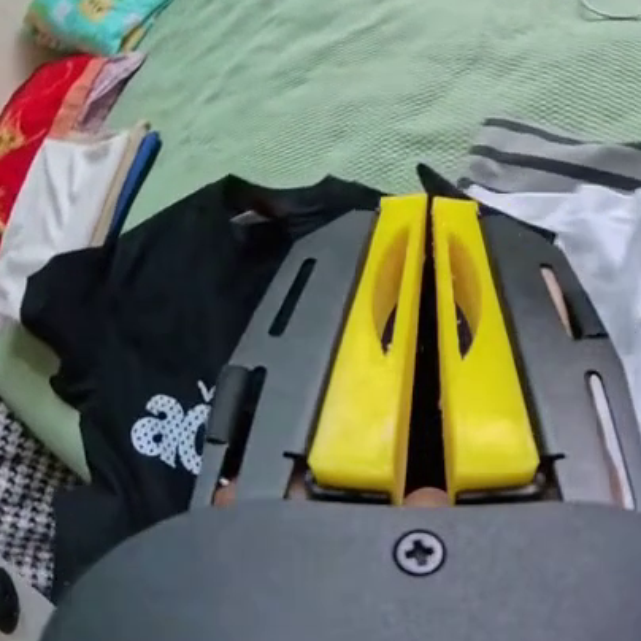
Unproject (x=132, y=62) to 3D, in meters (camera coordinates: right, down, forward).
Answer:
(-0.415, -0.491, 0.787)

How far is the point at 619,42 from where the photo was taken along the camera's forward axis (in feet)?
1.03

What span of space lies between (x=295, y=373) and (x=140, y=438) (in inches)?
19.45

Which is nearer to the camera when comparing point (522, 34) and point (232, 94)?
point (522, 34)

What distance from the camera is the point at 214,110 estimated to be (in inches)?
23.45

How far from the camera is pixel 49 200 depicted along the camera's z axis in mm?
634

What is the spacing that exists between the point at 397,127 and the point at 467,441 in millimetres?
420

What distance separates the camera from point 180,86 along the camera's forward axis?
0.68 meters

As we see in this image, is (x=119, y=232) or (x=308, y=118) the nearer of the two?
(x=308, y=118)

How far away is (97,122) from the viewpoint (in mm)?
788

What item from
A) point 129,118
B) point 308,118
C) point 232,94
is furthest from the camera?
point 129,118

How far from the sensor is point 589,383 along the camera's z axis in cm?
6.7

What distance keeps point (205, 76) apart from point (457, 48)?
1.396 ft

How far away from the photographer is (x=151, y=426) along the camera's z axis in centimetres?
50.6

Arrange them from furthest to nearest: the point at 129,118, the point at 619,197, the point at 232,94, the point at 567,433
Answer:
the point at 129,118 → the point at 232,94 → the point at 619,197 → the point at 567,433

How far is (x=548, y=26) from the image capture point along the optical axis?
36.9 centimetres

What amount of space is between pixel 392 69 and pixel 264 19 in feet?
1.04

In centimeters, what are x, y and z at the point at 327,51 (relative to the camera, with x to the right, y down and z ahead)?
(-0.5, -34.8, 51.6)

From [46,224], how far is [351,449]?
71.9 cm

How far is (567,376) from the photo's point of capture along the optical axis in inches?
2.68

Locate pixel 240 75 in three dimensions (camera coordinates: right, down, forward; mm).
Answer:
(-135, -350, 595)

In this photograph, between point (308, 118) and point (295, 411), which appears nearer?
point (295, 411)

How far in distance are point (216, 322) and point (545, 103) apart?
40.4cm
